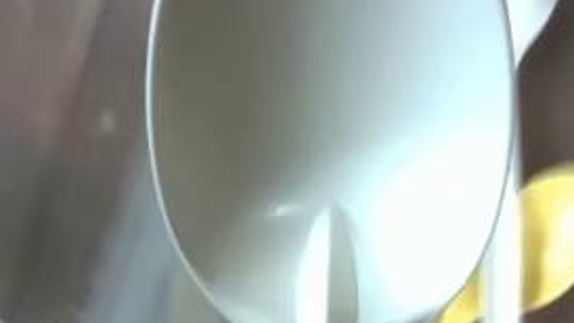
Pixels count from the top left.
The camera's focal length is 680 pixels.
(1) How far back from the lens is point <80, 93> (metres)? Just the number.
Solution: 0.318
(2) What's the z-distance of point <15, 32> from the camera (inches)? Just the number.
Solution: 13.3
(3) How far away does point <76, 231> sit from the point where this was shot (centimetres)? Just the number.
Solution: 31.2
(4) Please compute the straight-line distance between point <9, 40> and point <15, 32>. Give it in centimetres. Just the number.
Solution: 0.5
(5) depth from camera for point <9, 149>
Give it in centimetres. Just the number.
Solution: 33.2
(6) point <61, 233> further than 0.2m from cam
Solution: yes
